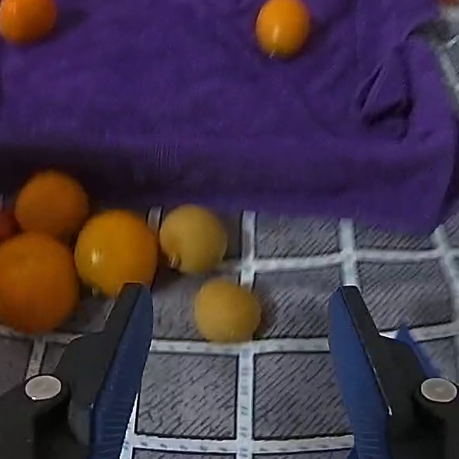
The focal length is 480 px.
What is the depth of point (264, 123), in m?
0.242
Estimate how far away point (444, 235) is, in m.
0.196
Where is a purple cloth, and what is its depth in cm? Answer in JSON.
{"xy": [152, 81], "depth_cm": 27.0}
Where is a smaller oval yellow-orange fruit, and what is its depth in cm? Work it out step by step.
Pixel: (282, 24)
Opposite edges: (255, 25), (311, 25)
Size in pixels = 311 - 255 = 56 px
Physical size ≈ 3.2 cm
Distance from the camera = focal length * physical size / size in pixels = 480 * 3.2 / 56 = 27.4 cm
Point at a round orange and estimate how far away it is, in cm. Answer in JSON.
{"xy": [26, 15], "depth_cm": 28.9}
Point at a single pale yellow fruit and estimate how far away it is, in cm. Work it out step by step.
Pixel: (227, 310)
Opposite edges: (193, 308), (262, 314)
Size in pixels = sqrt((262 - 193)^2 + (314 - 308)^2) = 69 px
Physical size ≈ 2.5 cm
Distance from the camera = focal length * physical size / size in pixels = 480 * 2.5 / 69 = 17.4 cm
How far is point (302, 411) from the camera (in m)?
0.155
